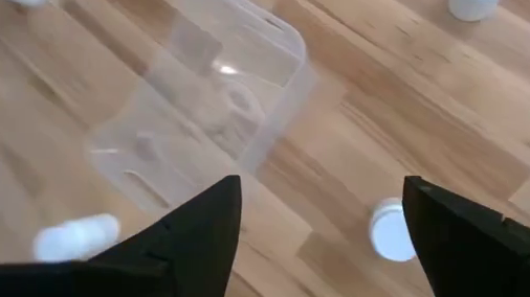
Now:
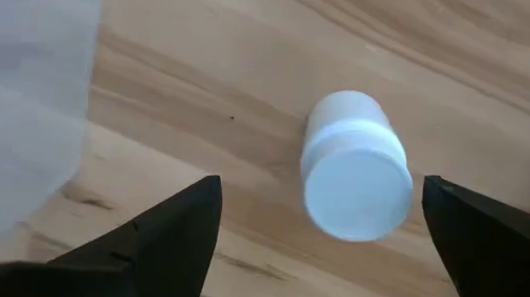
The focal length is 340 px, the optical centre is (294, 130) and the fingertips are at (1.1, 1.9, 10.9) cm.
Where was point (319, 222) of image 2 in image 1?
[383, 253]
